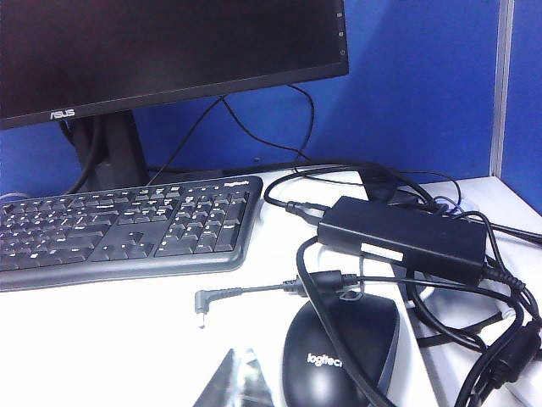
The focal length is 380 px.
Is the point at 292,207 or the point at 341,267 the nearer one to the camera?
the point at 341,267

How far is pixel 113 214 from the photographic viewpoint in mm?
427

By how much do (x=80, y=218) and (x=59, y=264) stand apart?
2.88 inches

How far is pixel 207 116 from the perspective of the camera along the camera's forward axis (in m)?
0.550

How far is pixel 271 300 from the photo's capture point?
29.9cm

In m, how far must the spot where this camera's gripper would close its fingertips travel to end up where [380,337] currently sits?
0.131

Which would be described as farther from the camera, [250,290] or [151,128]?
[151,128]

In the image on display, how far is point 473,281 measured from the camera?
11.05 inches

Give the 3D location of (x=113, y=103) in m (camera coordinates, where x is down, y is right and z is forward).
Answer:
(-0.105, -0.174, 0.413)

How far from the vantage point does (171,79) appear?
0.397 m

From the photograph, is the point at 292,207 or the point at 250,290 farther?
the point at 292,207

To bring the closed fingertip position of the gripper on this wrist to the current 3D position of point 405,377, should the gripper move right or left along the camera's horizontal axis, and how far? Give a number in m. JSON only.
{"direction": "right", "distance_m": 0.081}

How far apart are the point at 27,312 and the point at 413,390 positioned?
1.050 feet

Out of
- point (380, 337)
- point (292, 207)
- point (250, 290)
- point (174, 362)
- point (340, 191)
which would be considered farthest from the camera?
point (340, 191)

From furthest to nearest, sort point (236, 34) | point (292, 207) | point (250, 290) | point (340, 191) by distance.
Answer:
point (340, 191), point (292, 207), point (236, 34), point (250, 290)

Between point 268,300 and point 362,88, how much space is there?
1.111 feet

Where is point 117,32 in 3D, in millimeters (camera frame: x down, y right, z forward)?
(-166, -155, 378)

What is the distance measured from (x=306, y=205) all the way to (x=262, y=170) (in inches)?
7.11

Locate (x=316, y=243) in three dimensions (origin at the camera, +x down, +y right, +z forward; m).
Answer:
(0.039, 0.038, 0.357)

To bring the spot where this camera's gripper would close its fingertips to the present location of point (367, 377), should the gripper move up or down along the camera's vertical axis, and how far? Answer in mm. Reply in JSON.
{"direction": "down", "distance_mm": 44}

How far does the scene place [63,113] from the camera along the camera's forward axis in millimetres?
420

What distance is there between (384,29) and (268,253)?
1.056 ft

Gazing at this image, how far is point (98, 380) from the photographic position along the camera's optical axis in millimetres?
256

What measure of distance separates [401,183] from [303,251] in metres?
0.278

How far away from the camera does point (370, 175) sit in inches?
21.66

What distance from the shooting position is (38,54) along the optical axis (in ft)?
1.288

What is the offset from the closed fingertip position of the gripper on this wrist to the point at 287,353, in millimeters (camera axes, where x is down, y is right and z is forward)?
(44, 15, 111)
